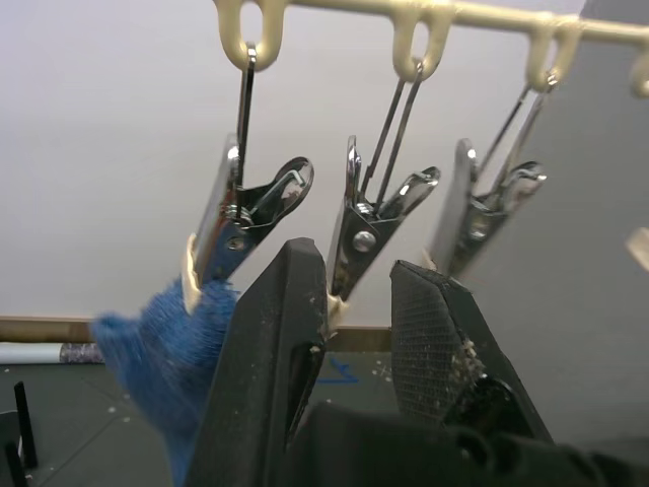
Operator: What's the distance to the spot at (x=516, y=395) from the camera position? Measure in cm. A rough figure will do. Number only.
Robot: 6
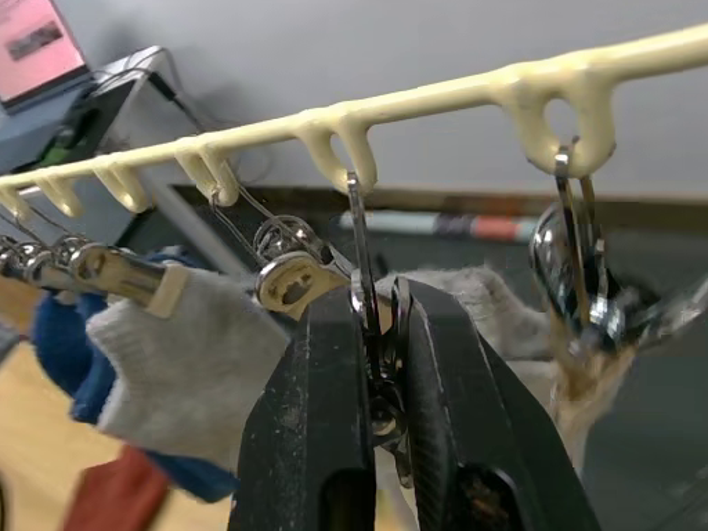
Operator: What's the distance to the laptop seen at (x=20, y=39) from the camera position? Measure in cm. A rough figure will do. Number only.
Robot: 116
